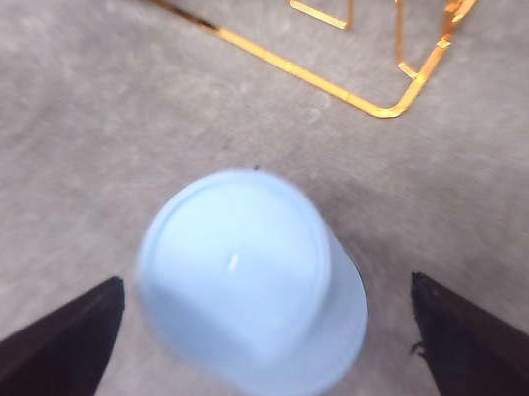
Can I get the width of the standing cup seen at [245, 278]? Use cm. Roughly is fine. 5 centimetres
